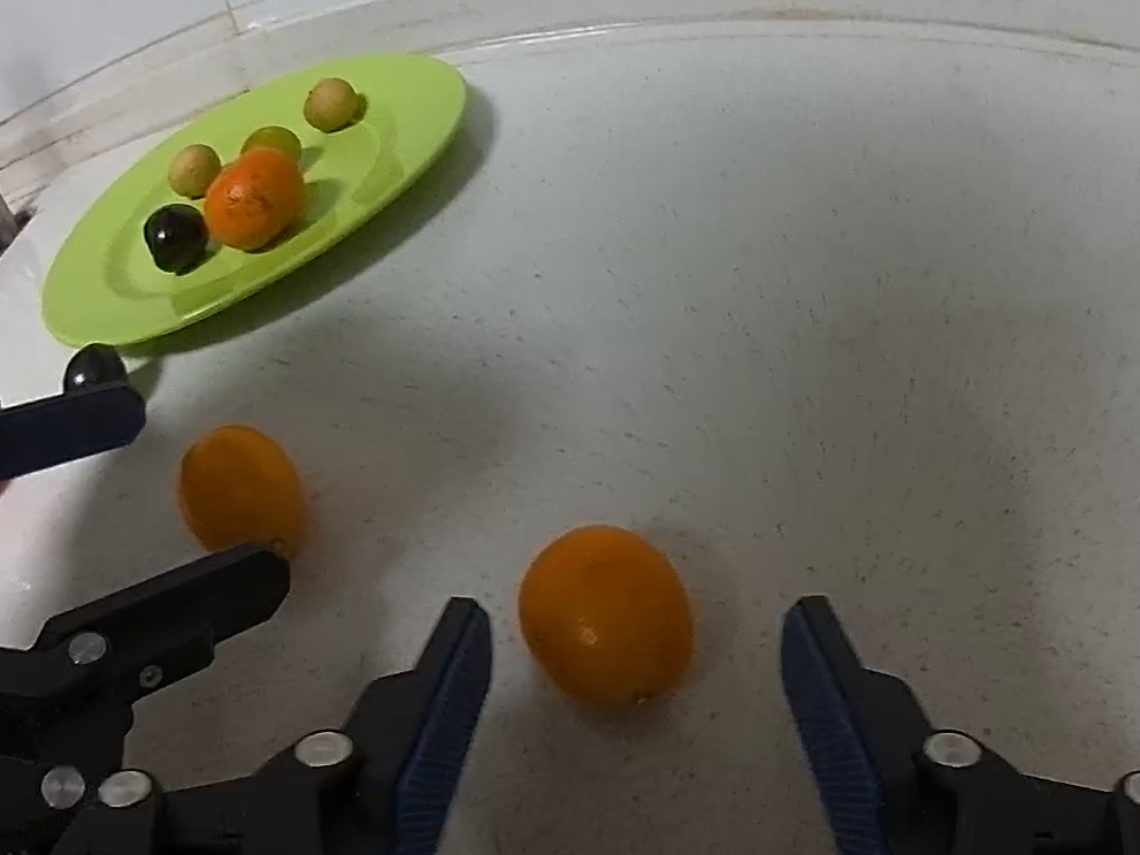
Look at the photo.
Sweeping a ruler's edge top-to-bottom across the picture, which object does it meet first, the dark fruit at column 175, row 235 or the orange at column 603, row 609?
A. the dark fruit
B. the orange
A
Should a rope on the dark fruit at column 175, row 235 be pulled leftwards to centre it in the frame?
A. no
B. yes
A
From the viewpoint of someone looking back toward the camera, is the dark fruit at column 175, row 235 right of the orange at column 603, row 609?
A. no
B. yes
B
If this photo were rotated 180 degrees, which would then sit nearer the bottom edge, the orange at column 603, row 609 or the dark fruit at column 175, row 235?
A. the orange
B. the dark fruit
B
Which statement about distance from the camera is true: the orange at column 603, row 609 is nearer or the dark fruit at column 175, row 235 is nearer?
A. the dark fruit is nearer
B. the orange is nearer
B
